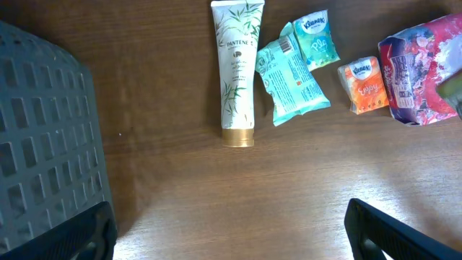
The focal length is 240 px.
Euclidean distance to the orange pack from fingertips ... 32.6 cm
Euclidean distance to the dark grey basket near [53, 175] from fingertips ... 23.7 cm
Euclidean distance to the Pantene tube from fingertips ... 30.6 cm
Euclidean distance to the teal wipes packet near [292, 87] from fingertips ... 26.5 cm
